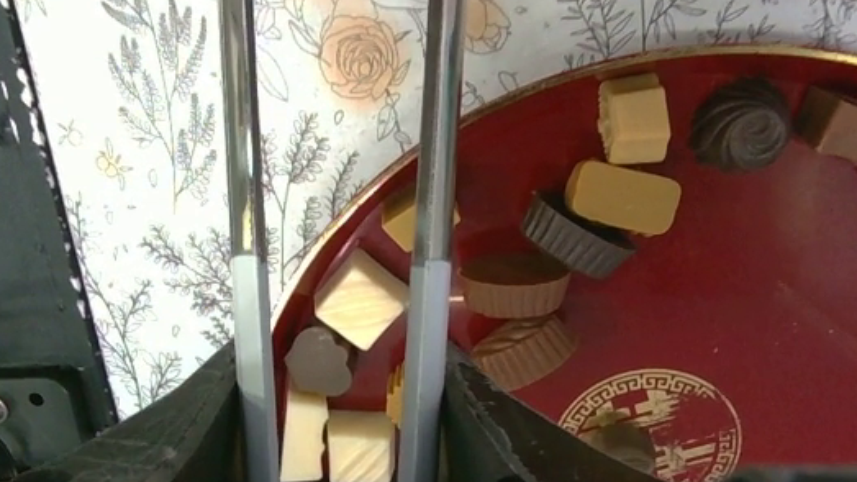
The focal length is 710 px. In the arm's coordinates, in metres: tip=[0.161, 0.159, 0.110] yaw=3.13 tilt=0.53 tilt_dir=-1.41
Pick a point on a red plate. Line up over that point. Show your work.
Red plate: pixel (818, 312)
Going straight down, the gripper lands at: (372, 220)
Offset right in the picture ≈ 0.154 m
Offset up in the picture ≈ -0.034 m
Picture right, in the arm's axes = (cos(yaw), sin(yaw)) = (cos(3.13), sin(3.13)) = (-1.000, 0.012)
Picture up, in the arm's axes = (-sin(yaw), cos(yaw)) = (-0.012, -1.000)
Move = offset right * picture right + offset up * picture up = 0.154 * (-1.000, 0.012) + (-0.034) * (-0.012, -1.000) = (-0.154, 0.036) m
Target = tip + move = (0.161, 0.159) + (-0.154, 0.036) = (0.007, 0.195) m
Length of the move = sqrt((-0.154)^2 + 0.036^2) = 0.158 m
Lined up already (within 0.02 m)? 0.158 >= 0.02, so no
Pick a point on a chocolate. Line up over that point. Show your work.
Chocolate: pixel (741, 123)
Going straight down, the gripper lands at: (372, 220)
Offset right in the picture ≈ 0.110 m
Offset up in the picture ≈ 0.033 m
Picture right, in the arm's axes = (cos(yaw), sin(yaw)) = (cos(3.13), sin(3.13)) = (-1.000, 0.012)
Picture up, in the arm's axes = (-sin(yaw), cos(yaw)) = (-0.012, -1.000)
Move = offset right * picture right + offset up * picture up = 0.110 * (-1.000, 0.012) + 0.033 * (-0.012, -1.000) = (-0.110, -0.032) m
Target = tip + move = (0.161, 0.159) + (-0.110, -0.032) = (0.051, 0.127) m
Length of the move = sqrt((-0.110)^2 + (-0.032)^2) = 0.115 m
Lined up already (within 0.02 m)? 0.115 >= 0.02, so no
